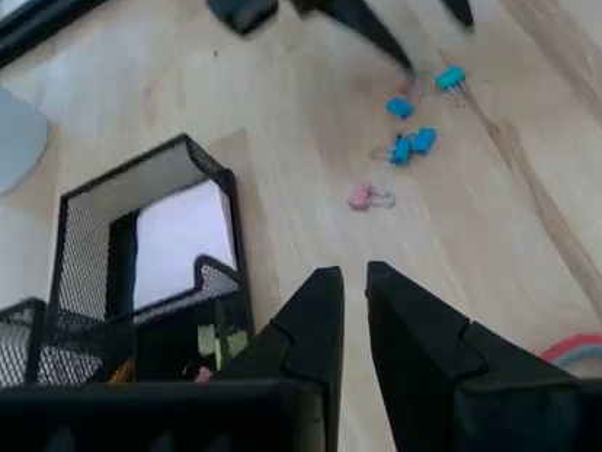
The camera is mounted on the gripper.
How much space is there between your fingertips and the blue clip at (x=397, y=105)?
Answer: 19.8 cm.
